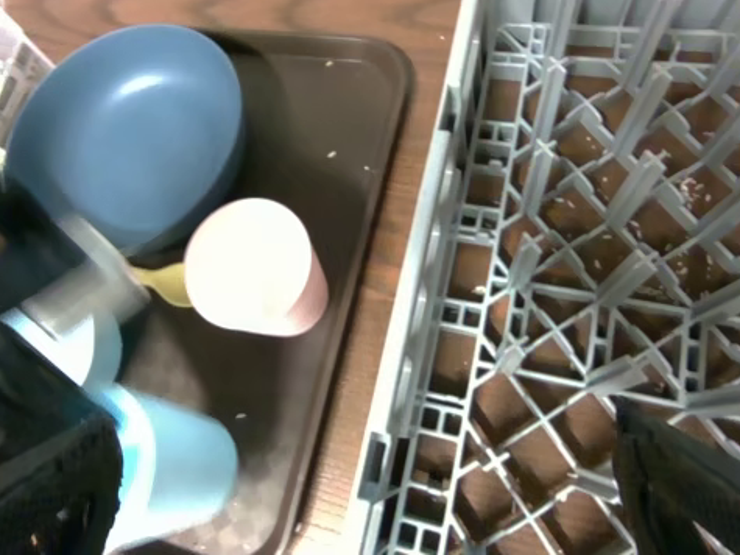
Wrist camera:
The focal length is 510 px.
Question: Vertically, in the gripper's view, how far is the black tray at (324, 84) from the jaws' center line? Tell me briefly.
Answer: Offset is 39 mm up.

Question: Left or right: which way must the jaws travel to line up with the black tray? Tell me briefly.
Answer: I'd say left.

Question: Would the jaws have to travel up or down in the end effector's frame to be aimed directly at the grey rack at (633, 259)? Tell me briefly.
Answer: It's down.

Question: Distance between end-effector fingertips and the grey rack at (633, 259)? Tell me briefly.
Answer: 236 mm, roughly.

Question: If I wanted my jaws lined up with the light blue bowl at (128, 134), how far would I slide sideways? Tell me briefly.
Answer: Probably 201 mm left.

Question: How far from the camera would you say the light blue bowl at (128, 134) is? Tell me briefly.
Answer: About 437 mm from the camera.

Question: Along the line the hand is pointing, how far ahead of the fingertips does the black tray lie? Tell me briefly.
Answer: 369 mm from the fingertips.

